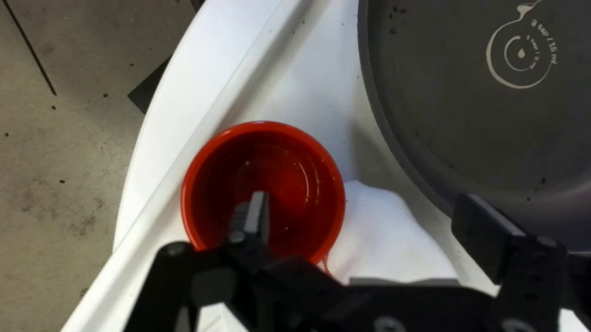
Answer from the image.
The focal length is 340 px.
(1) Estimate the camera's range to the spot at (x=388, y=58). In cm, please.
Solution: Roughly 26.9 cm
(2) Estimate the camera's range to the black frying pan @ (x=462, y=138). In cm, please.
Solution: Roughly 27.8 cm
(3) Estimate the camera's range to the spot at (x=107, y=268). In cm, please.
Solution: Roughly 24.5 cm
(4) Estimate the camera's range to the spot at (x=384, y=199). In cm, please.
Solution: Roughly 23.0 cm
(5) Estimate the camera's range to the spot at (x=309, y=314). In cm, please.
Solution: Roughly 8.0 cm
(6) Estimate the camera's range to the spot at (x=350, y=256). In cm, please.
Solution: Roughly 23.4 cm
